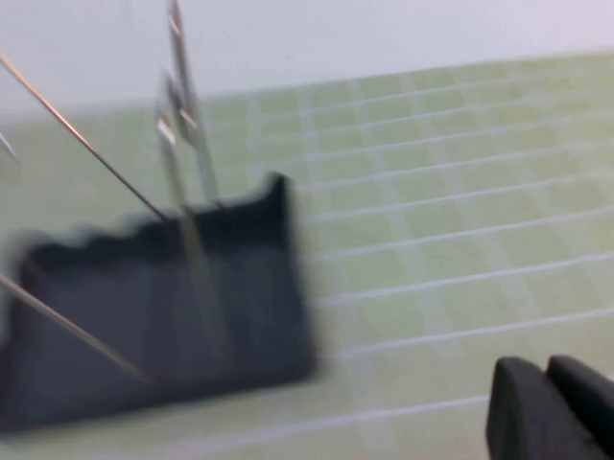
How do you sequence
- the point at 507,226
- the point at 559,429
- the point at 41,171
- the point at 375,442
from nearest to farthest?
the point at 559,429 → the point at 375,442 → the point at 507,226 → the point at 41,171

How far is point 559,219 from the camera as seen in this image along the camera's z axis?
413 millimetres

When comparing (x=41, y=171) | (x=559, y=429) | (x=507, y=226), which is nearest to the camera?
(x=559, y=429)

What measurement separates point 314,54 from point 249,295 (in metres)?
0.312

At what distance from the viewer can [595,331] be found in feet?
1.098

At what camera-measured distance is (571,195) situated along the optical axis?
0.434 meters

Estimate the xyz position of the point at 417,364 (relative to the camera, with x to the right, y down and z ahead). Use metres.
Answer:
(0.064, 0.069, 0.332)

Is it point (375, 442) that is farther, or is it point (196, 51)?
point (196, 51)

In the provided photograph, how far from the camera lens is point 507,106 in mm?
543

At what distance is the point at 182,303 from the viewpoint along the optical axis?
15.41 inches

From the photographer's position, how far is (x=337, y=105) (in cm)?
57.4

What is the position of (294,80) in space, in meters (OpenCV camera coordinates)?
(-0.012, -0.171, 0.613)

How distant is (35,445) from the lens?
1.059 feet

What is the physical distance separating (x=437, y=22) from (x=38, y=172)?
40.6cm

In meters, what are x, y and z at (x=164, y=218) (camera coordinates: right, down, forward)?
(-0.111, -0.020, 0.461)

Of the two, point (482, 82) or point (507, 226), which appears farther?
point (482, 82)

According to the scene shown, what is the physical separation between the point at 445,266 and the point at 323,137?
0.197 metres

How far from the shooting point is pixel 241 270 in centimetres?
40.8

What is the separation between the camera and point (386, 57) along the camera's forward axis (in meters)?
0.603

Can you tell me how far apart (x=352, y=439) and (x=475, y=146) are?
294mm

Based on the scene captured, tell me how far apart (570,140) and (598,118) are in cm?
4.8

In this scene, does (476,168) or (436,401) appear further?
(476,168)

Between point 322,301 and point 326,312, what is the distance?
1.0 centimetres
